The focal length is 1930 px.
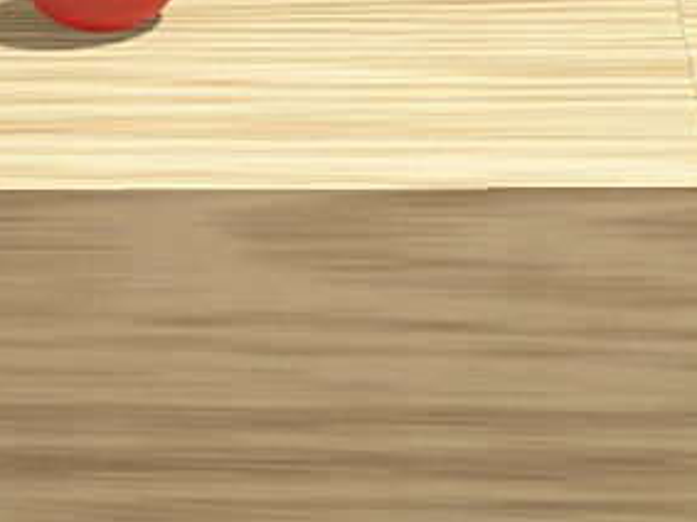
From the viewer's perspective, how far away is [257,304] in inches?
23.42

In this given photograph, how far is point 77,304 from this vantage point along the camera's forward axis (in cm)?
60.0

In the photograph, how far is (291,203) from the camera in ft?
1.897

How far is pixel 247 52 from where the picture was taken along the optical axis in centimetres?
68.2

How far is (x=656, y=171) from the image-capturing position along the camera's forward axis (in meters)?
0.577
